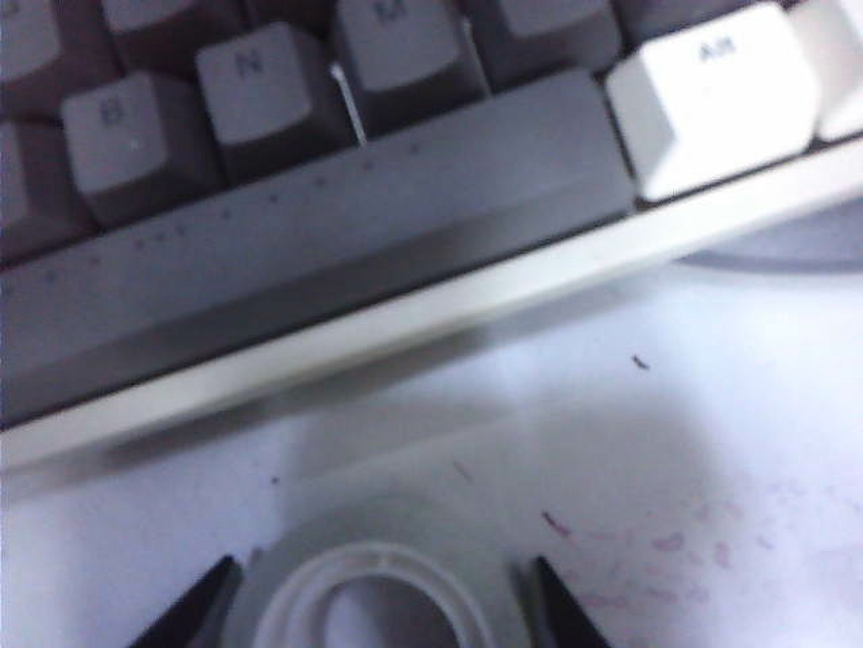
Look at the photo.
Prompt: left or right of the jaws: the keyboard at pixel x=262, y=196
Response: Left

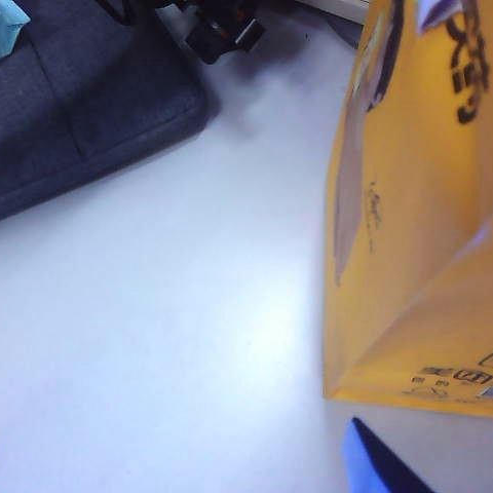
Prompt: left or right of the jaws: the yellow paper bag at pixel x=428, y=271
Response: Right

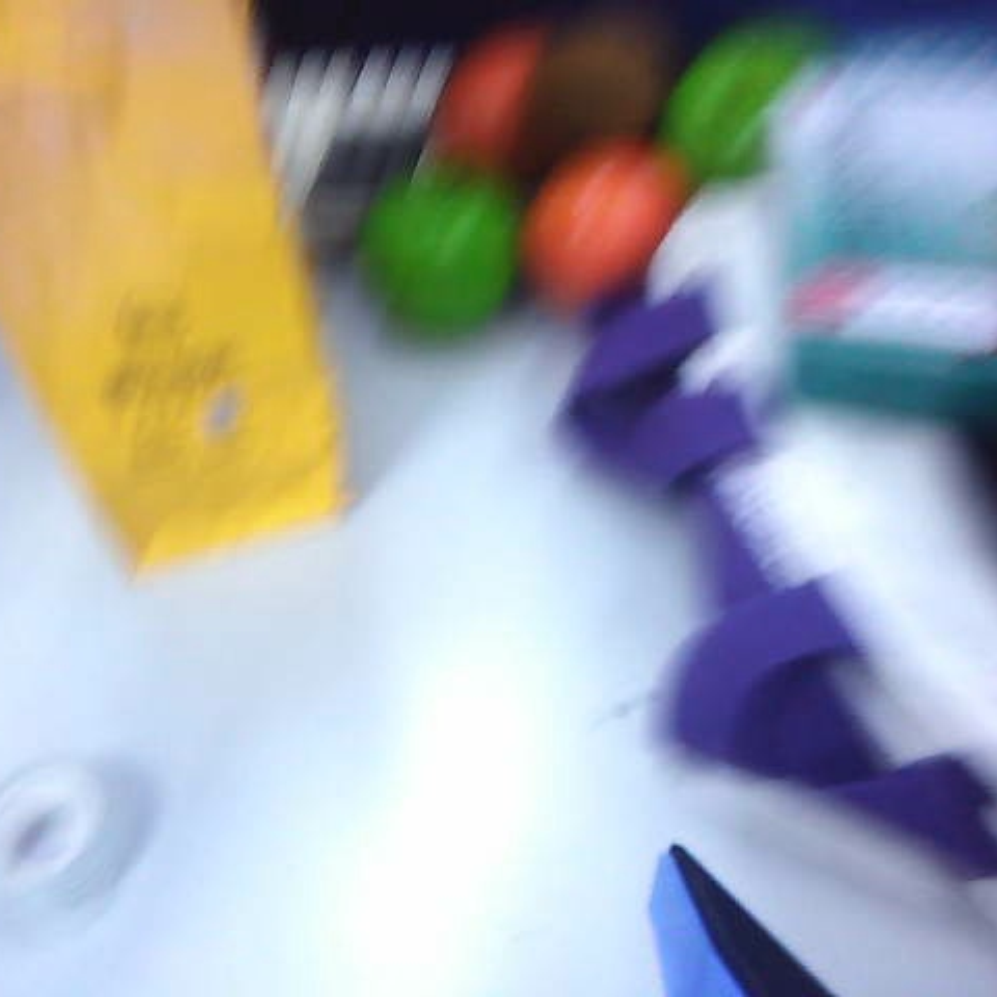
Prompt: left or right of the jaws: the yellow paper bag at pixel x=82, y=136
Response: Left

